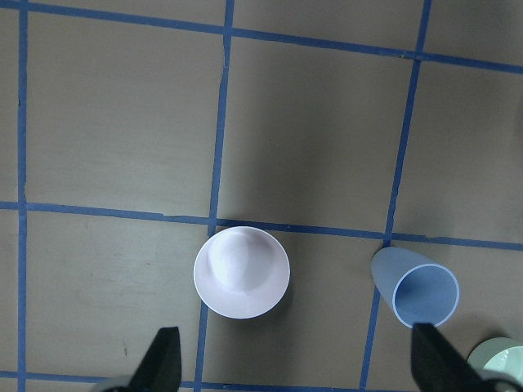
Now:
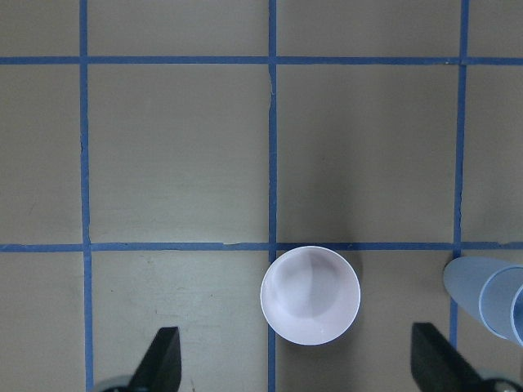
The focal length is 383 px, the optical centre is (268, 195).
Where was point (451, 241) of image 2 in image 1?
[383, 231]
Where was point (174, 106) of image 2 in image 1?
[120, 69]
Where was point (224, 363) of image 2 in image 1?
[156, 327]
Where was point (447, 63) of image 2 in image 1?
[402, 56]
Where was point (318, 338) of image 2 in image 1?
[246, 312]
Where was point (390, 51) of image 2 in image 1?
[348, 38]
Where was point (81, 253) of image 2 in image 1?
[16, 212]
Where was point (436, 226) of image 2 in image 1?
[371, 216]
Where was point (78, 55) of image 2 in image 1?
[17, 0]
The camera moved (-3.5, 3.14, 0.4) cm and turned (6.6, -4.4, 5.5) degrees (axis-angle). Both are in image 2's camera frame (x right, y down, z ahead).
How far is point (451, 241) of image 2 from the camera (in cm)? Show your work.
Same point in image 1: (383, 231)
Lens distortion: small
With the camera's turn undone = (383, 231) rotated by (-6.6, 4.4, -5.5) degrees = (423, 265)
Parallax in x = 423 − 451 = -28 px
Pixels from centre = 423 − 268 = 155 px
Depth = (focal length × move right − pixels from centre × move ahead) / parallax = (383 × (-3.5) − 155 × 0.4) / (-28) = (-1340.5 − 62) / (-28) = -1402.5 / (-28) = 50.1 cm
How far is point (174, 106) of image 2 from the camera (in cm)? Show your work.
Same point in image 1: (120, 69)
Lens distortion: small
With the camera's turn undone = (120, 69) rotated by (-6.6, 4.4, -5.5) degrees = (148, 131)
Parallax in x = 148 − 174 = -26 px
Pixels from centre = 148 − 268 = -120 px
Depth = (focal length × move right − pixels from centre × move ahead) / parallax = (383 × (-3.5) − (-120) × 0.4) / (-26) = (-1340.5 − (-48)) / (-26) = -1292.5 / (-26) = 49.7 cm
